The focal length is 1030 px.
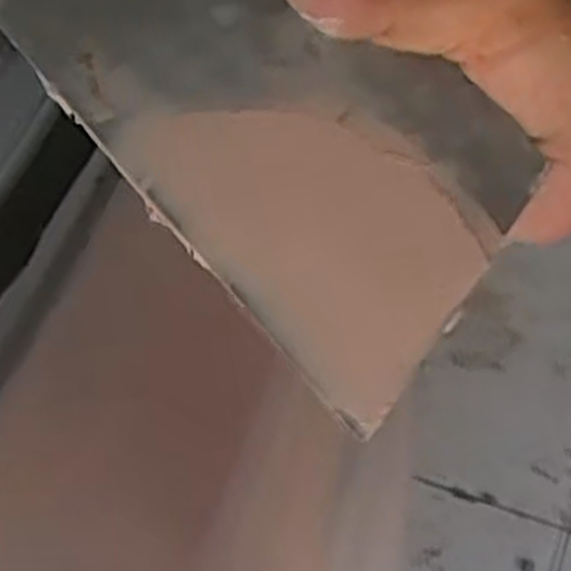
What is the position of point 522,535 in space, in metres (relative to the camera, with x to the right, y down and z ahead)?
(0.343, 0.362, 1.487)

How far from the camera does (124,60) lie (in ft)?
0.860

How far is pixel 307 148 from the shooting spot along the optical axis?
0.273 m

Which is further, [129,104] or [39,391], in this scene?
[39,391]

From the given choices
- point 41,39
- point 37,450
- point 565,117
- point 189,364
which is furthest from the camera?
point 189,364

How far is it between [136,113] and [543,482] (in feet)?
4.586

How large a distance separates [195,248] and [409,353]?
0.201 ft

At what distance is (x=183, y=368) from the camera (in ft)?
1.270

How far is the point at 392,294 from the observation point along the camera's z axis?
269 millimetres

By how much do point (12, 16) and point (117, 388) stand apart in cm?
15.7

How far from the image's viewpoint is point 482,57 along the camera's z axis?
0.918ft

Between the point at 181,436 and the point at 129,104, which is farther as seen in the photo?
the point at 181,436

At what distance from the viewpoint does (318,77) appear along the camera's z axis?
277 millimetres

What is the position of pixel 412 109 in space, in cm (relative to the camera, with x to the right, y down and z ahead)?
(3.5, -4.9, 28.3)

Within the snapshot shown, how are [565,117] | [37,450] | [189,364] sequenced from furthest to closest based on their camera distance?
1. [189,364]
2. [37,450]
3. [565,117]

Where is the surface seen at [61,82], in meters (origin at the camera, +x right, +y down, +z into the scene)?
(-0.055, -0.050, 0.255)

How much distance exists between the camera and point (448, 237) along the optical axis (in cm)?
27.6

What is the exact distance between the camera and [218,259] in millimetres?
257

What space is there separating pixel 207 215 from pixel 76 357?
0.124 metres

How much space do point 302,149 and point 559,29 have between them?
0.078 metres

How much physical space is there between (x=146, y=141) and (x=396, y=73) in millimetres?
75

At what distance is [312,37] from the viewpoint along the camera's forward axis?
0.913ft

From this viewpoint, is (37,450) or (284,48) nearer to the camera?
(284,48)
